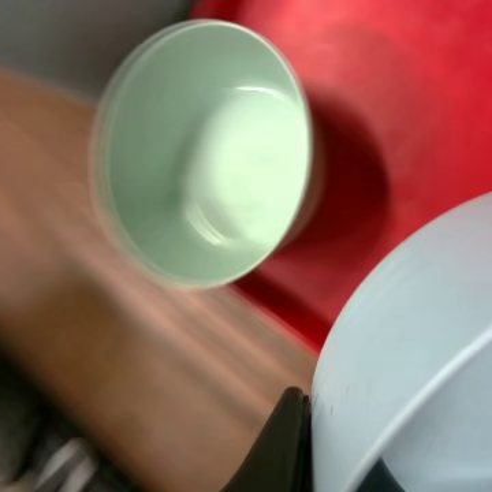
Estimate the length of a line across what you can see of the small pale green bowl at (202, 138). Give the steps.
Real size ≈ 11.0 cm
Edge pixels: (93, 154), (310, 154)
Apparent size = 310 - 93 = 217 px
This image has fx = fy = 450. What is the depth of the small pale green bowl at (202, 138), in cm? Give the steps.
Distance from the camera = focal length * real size / apparent size = 450 * 11.0 / 217 = 22.8 cm
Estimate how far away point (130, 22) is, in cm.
23.9
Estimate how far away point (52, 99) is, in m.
0.302
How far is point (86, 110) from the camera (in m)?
0.290
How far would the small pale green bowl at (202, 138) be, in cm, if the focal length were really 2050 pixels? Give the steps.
Distance from the camera = focal length * real size / apparent size = 2050 * 11.0 / 217 = 103.9 cm
